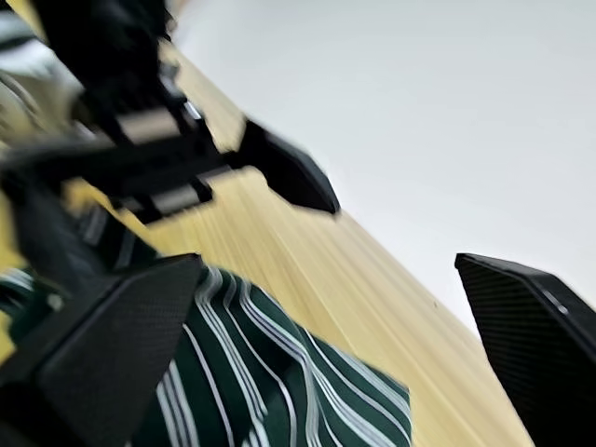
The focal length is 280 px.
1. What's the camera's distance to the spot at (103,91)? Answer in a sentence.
The spot at (103,91) sits 146mm from the camera.
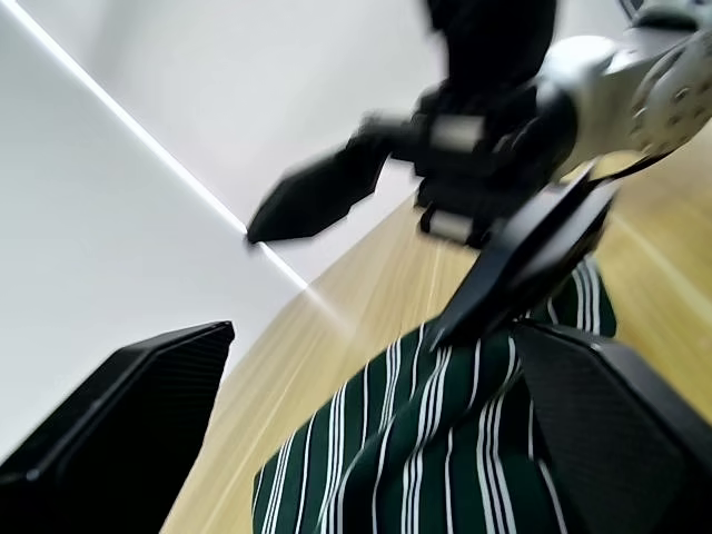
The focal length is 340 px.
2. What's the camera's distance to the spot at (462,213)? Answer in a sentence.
The spot at (462,213) sits 164mm from the camera.
